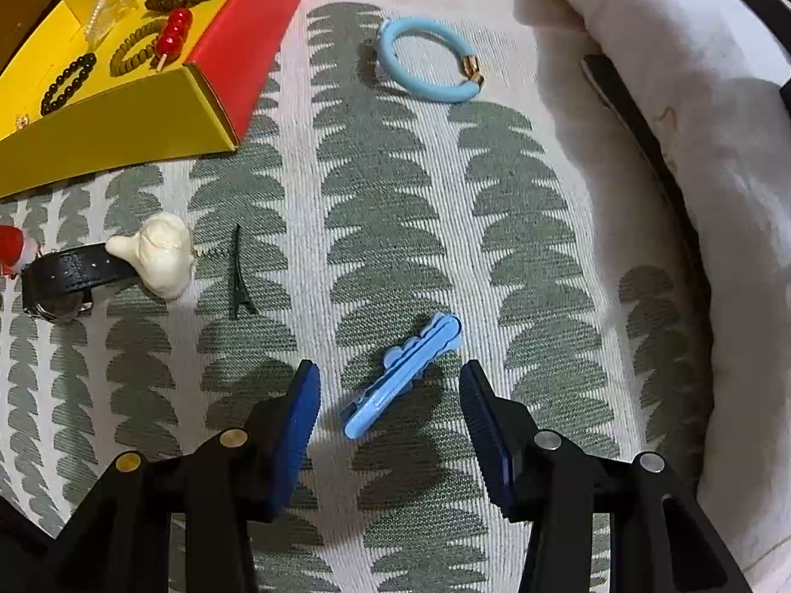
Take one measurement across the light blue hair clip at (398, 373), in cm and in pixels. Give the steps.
Real span ≈ 1.5 cm
Endpoints: (383, 357), (410, 386)
Span in the image = √((410 − 383)² + (386 − 357)²) = 40 px
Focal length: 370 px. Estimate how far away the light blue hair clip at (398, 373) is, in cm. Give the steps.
Distance from the camera = focal length × real span ÷ span in the image = 370 × 1.5 ÷ 40 = 13.9 cm
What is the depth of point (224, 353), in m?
0.14
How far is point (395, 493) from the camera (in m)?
0.12
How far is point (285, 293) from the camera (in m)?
0.15
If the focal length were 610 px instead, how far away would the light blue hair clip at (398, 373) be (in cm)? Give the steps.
Distance from the camera = focal length × real span ÷ span in the image = 610 × 1.5 ÷ 40 = 22.9 cm
